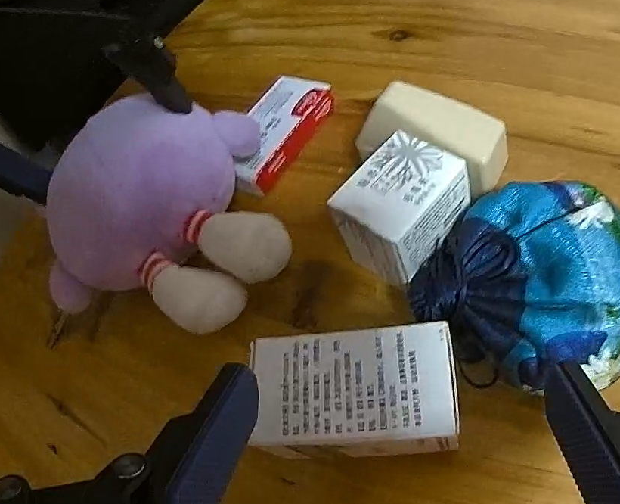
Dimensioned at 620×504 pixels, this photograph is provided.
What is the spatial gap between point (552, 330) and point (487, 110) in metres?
0.136

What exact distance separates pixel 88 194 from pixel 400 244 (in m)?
0.127

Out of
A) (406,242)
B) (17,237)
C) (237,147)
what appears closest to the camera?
(406,242)

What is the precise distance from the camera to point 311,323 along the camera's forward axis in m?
0.190

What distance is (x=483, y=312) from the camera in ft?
0.441

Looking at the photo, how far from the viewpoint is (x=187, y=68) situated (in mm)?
338

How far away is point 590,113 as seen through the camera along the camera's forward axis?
0.193 meters

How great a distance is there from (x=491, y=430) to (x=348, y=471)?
0.052 meters

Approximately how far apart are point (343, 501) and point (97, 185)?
6.01 inches

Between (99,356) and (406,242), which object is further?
(99,356)

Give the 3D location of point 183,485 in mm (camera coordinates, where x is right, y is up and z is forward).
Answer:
(-24, -40, 72)

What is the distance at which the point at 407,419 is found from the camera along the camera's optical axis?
12.5 cm

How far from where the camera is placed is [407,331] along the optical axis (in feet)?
0.452

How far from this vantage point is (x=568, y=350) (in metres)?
0.117

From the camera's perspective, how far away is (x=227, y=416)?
94mm

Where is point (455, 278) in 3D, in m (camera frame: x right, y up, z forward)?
(0.046, -0.009, 0.143)

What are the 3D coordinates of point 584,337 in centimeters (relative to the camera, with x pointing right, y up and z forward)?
(7.8, -2.6, 11.6)

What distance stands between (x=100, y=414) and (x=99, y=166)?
0.386 feet

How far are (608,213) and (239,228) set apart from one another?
0.134 meters

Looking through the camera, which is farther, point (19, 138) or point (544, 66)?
point (19, 138)

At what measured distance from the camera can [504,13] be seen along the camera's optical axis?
0.833 ft

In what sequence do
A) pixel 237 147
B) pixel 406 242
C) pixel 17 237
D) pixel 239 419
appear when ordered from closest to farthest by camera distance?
pixel 239 419 < pixel 406 242 < pixel 237 147 < pixel 17 237

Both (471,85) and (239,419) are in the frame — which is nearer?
(239,419)
